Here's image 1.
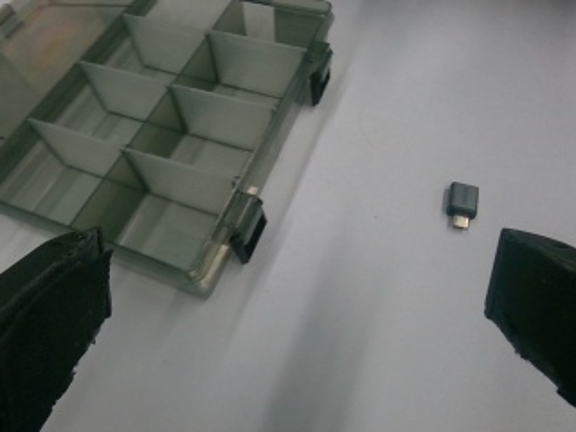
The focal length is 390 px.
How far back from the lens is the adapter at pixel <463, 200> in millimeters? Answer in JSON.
{"result_mm": 217}
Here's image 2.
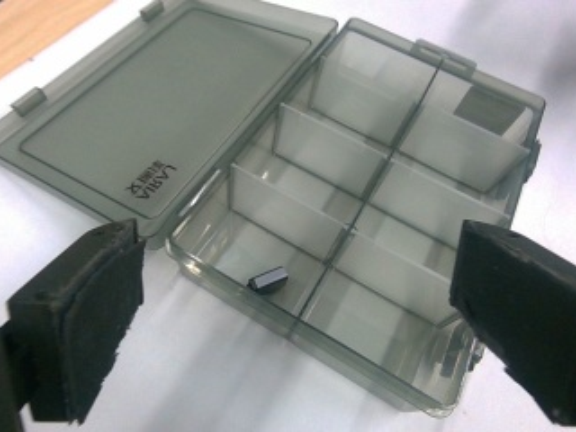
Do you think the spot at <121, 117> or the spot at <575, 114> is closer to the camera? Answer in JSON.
{"result": "spot at <121, 117>"}
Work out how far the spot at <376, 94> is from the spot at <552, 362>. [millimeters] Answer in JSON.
{"result_mm": 188}
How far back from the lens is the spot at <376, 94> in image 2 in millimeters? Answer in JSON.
{"result_mm": 233}
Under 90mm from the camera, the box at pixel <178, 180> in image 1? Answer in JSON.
{"result": false}
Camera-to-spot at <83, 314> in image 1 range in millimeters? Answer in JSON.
{"result_mm": 73}
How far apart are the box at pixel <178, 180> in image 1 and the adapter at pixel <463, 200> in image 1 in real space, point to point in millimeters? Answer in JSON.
{"result_mm": 153}
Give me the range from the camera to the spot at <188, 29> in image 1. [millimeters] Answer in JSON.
{"result_mm": 242}
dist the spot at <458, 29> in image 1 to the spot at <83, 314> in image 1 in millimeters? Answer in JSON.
{"result_mm": 321}
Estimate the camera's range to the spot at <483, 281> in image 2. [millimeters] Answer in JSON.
{"result_mm": 91}
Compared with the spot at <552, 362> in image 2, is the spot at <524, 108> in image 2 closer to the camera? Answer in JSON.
{"result": false}
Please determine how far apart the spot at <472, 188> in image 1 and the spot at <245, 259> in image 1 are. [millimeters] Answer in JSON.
{"result_mm": 131}
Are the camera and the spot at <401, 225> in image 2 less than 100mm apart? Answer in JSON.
{"result": false}
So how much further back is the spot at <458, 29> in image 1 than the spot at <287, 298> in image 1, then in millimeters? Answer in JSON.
{"result_mm": 99}
